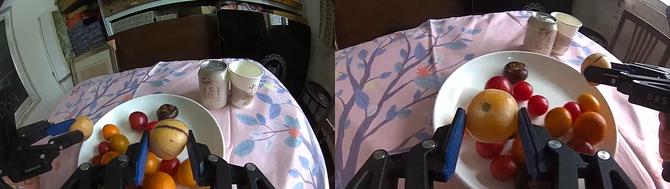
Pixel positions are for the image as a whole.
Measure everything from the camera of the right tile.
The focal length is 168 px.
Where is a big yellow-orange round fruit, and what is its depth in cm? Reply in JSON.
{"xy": [492, 121], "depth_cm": 10.9}
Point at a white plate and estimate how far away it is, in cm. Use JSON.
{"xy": [461, 88], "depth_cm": 23.5}
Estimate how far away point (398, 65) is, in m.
0.293
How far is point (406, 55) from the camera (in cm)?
31.2
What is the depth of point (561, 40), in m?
0.342
